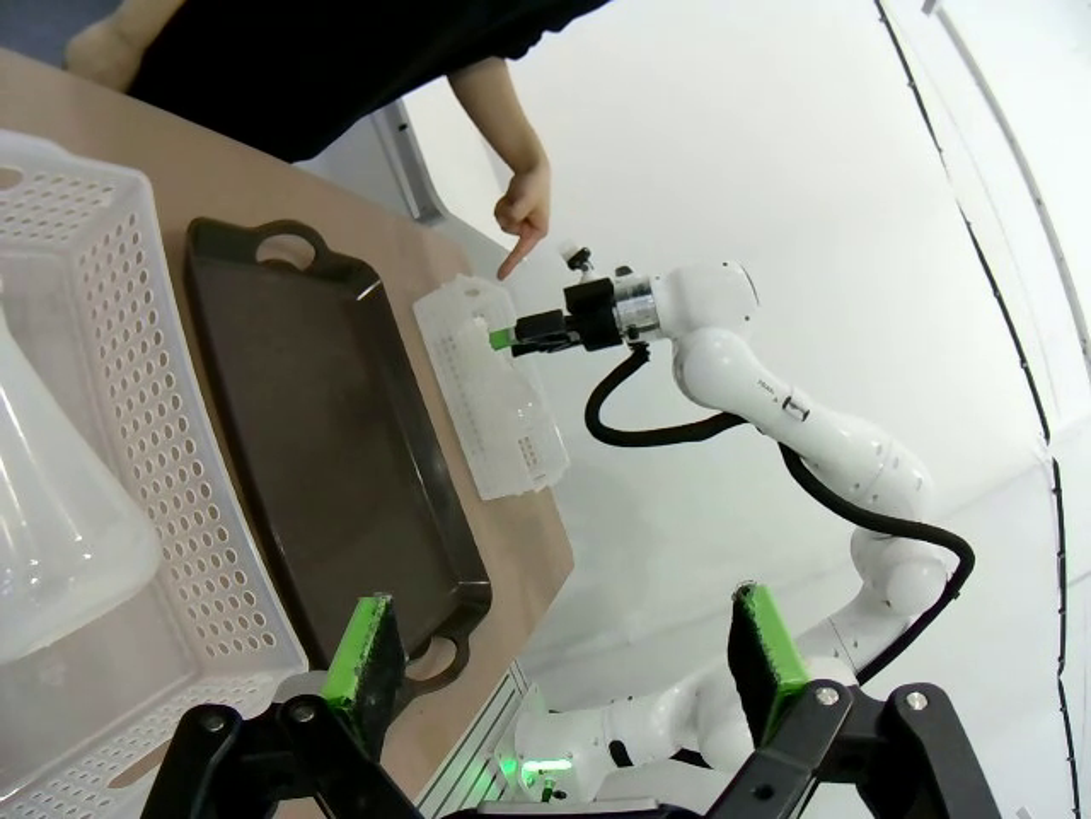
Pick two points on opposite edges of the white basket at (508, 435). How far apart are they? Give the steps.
Actual size ≈ 26.7 cm
Edges: (453, 283), (528, 489)
Size in the image = √((528 - 453)² + (489 - 283)²) = 219 px
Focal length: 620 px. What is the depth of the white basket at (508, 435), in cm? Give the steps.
Depth = focal length · actual size / size in the image = 620 · 26.7 / 219 = 75.6 cm
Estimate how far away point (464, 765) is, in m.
0.772
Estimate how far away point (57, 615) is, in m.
0.158
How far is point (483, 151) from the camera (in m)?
1.528
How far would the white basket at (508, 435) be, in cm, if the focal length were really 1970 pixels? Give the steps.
Depth = focal length · actual size / size in the image = 1970 · 26.7 / 219 = 240.2 cm
